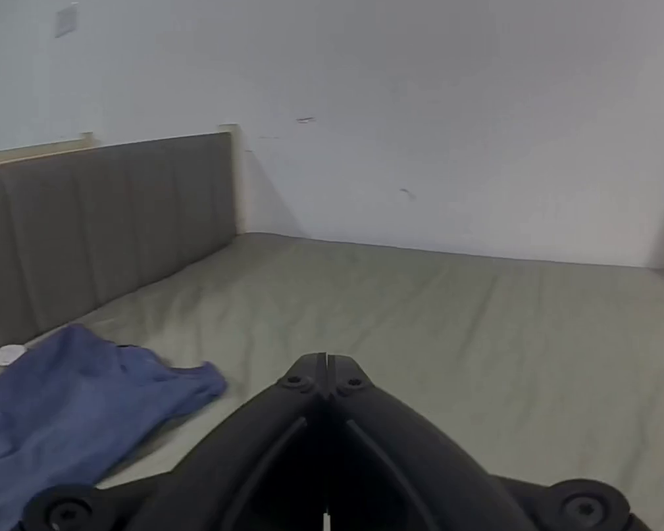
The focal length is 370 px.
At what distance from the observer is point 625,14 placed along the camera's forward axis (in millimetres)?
674

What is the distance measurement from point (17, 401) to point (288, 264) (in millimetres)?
734

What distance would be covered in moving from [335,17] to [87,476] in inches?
48.39

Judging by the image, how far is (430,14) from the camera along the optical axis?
88.1 cm

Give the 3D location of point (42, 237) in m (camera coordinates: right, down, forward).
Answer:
(-0.566, -0.031, 0.592)

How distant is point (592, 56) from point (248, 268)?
44.86 inches

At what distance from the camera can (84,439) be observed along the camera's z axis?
0.399 m

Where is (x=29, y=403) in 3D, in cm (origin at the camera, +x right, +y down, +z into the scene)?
(-44.9, 23.3, 42.9)

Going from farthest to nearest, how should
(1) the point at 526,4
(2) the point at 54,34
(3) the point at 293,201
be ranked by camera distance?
(2) the point at 54,34, (3) the point at 293,201, (1) the point at 526,4

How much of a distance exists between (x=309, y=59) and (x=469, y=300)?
2.788 ft

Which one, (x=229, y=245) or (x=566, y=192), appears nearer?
(x=566, y=192)

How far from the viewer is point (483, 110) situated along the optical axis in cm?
94.3

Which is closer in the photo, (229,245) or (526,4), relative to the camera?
(526,4)

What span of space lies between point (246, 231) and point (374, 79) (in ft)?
2.321

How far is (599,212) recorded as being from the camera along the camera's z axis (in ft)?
3.036

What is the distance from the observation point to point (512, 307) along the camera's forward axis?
76.2 centimetres

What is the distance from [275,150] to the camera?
1201 millimetres

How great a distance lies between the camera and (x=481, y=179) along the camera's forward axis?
101.9 centimetres

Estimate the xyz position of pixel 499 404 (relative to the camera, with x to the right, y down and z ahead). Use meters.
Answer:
(0.242, 0.211, 0.498)

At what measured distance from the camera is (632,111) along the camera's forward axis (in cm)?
78.4

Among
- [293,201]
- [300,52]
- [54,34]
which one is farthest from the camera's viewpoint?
[54,34]

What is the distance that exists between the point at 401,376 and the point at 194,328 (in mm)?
397

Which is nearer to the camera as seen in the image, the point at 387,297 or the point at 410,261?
the point at 387,297
